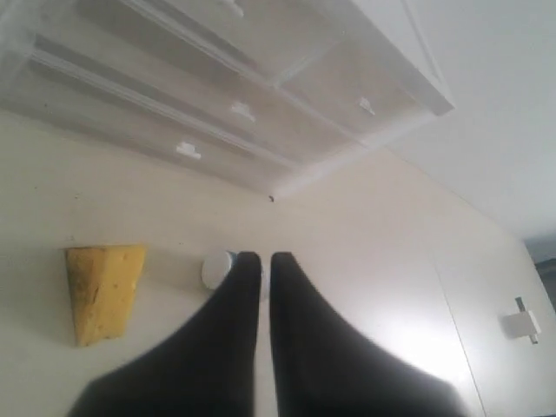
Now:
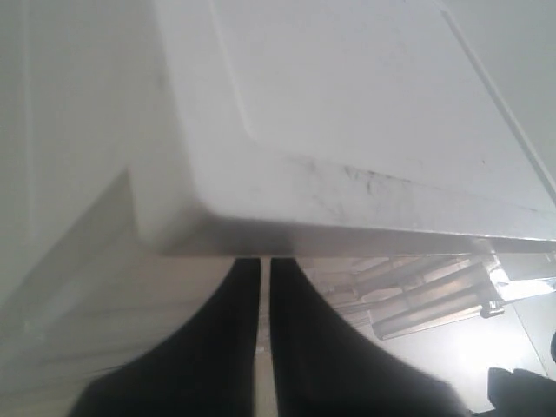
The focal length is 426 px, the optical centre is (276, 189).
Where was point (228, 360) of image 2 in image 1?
on the gripper
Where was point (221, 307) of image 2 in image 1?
on the gripper
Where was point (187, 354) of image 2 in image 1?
on the gripper
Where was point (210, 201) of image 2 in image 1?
out of view
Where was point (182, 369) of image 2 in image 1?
on the gripper
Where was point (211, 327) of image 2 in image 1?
on the gripper
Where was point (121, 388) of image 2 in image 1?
on the gripper
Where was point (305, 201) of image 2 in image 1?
out of view
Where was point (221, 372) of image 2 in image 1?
on the gripper
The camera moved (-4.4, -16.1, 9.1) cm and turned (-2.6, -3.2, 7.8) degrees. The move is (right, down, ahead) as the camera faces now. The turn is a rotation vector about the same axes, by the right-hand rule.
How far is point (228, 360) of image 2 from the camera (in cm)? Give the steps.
Same point in image 1: it moves with the camera, so can't triangulate
Estimated depth ≈ 6.5 cm
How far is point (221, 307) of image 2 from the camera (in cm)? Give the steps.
Same point in image 1: it moves with the camera, so can't triangulate
Estimated depth ≈ 8.5 cm
